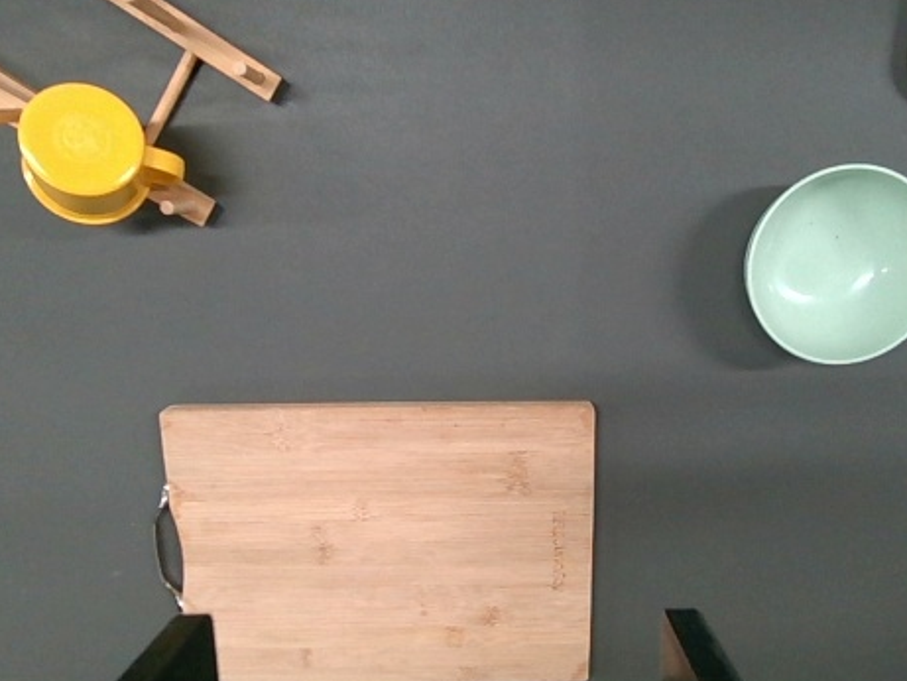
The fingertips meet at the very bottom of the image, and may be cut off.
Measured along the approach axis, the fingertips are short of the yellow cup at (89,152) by 29.6 centimeters.
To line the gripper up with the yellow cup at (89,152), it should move 22.6 centimeters to the left and 16.6 centimeters up.
